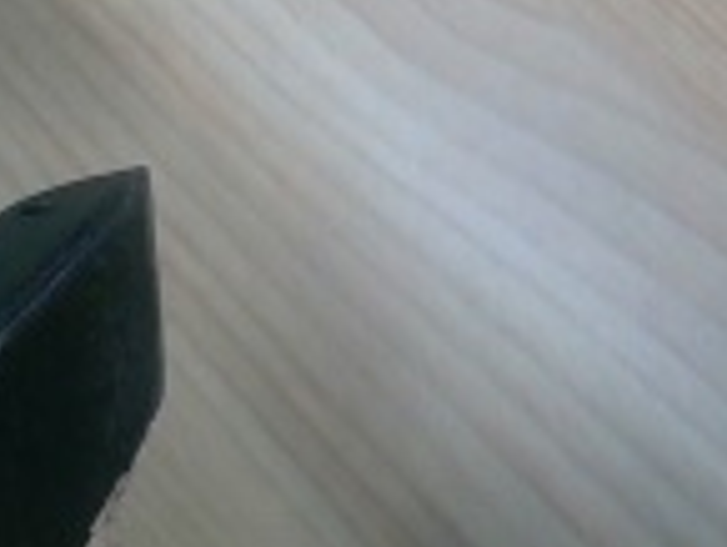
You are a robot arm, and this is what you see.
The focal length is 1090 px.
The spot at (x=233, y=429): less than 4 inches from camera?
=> No
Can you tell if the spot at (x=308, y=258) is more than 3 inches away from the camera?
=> Yes
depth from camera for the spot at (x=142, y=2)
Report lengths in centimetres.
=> I'd estimate 18.5 centimetres.
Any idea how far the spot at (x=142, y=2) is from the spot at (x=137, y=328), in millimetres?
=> Around 106 millimetres, point to point.
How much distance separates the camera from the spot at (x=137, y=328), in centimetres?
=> It's roughly 9.4 centimetres from the lens.
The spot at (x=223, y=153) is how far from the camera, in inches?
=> 6.6 inches from the camera.
